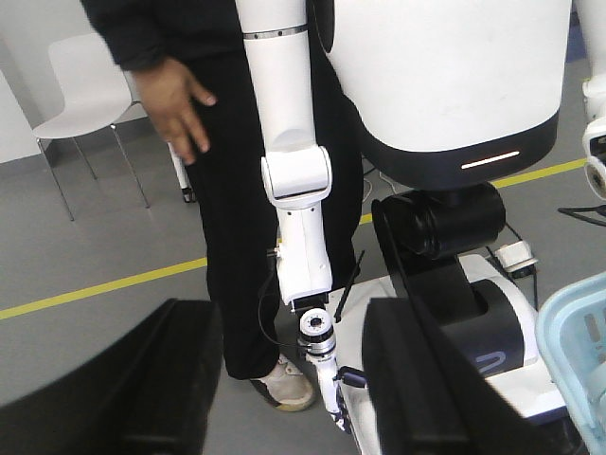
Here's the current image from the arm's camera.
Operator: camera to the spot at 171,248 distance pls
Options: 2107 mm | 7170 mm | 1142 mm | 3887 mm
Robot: 2107 mm
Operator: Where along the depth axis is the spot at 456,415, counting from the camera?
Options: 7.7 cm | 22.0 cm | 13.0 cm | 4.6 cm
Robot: 7.7 cm
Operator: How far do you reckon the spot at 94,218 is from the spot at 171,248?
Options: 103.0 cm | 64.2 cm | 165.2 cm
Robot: 64.2 cm
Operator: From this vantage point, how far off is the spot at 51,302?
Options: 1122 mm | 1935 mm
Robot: 1935 mm
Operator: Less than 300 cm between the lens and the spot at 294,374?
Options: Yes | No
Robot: Yes
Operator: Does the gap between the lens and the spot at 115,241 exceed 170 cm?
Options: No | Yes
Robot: Yes
